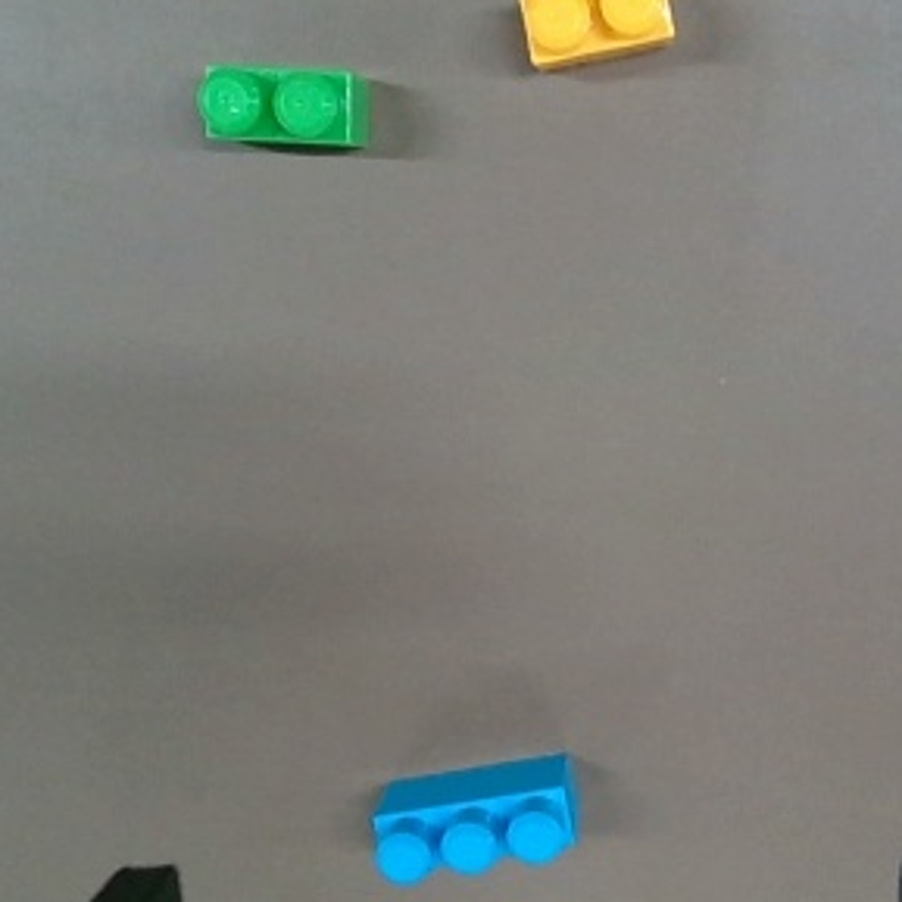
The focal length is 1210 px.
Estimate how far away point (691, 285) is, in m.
0.572
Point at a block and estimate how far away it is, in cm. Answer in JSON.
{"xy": [460, 819], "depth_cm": 58.5}
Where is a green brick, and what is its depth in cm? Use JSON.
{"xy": [263, 107], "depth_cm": 52.3}
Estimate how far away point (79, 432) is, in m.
0.588
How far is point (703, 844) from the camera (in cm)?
63.2
